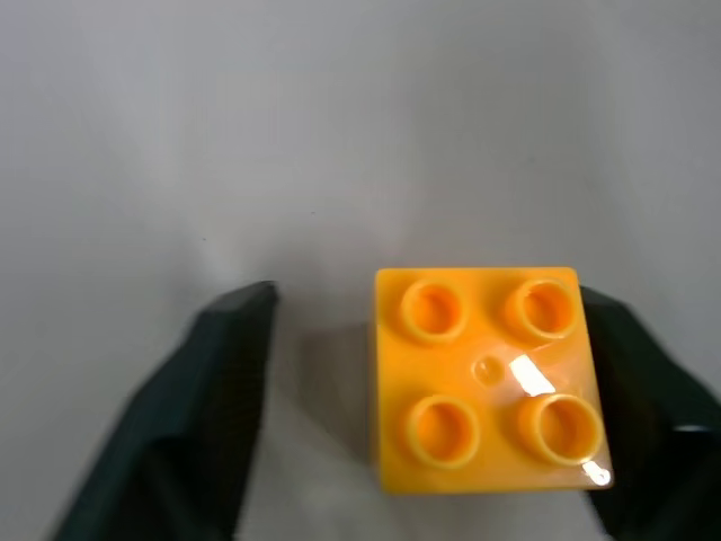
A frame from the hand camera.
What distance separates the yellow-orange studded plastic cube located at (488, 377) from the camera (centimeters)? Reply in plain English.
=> The depth of the yellow-orange studded plastic cube located at (488, 377) is 7.0 centimeters.
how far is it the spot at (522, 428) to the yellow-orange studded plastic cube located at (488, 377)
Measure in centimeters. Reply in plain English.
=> The distance separating the spot at (522, 428) and the yellow-orange studded plastic cube located at (488, 377) is roughly 0.9 centimeters.
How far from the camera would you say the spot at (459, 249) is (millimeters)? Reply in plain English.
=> The distance from the camera to the spot at (459, 249) is 109 millimeters.
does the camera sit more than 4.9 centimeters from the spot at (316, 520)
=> yes
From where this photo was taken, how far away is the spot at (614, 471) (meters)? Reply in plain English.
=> From the viewpoint of this photo, the spot at (614, 471) is 0.074 meters away.
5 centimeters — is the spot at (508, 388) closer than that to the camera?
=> no
